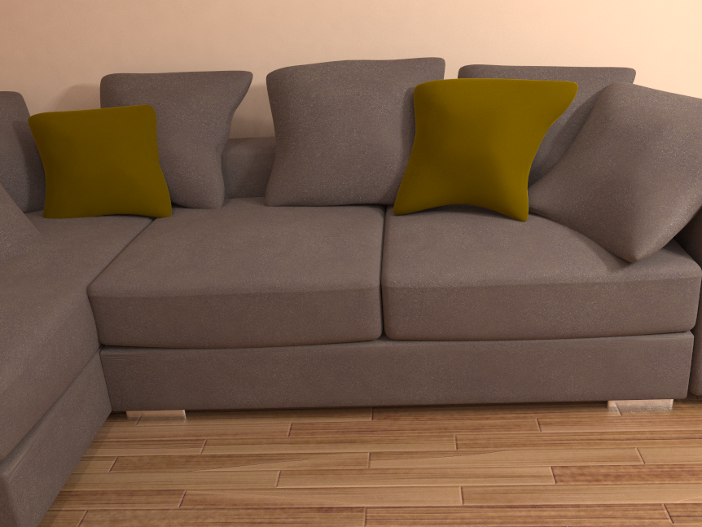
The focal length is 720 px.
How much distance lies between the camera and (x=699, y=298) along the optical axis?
2.34 m

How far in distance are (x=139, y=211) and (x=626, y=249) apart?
194 centimetres

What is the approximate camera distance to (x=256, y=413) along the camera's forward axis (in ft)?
8.69

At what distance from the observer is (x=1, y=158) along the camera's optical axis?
122 inches

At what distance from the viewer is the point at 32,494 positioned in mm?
2071

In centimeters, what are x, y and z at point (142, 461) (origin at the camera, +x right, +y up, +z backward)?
(-70, -66, -243)

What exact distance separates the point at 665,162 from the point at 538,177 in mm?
595

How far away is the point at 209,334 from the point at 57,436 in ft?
1.84

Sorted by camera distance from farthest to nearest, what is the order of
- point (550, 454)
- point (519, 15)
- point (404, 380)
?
point (519, 15), point (404, 380), point (550, 454)

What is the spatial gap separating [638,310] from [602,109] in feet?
2.57

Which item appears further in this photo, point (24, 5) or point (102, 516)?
point (24, 5)

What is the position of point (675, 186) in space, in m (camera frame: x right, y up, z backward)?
(1.01, 0.24, -2.25)

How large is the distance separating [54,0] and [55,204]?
1115mm

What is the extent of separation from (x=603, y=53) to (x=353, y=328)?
1961mm

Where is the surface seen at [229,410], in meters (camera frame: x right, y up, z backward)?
(-0.45, -0.54, -2.67)

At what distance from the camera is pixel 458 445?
240 centimetres

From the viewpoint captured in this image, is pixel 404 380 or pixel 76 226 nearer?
pixel 404 380

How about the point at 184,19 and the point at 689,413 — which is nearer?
the point at 689,413

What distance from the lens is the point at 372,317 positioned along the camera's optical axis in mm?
2404

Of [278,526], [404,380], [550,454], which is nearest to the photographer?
[278,526]

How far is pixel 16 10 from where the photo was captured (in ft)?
11.5

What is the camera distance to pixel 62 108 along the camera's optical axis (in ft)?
12.1

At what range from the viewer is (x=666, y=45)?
337cm
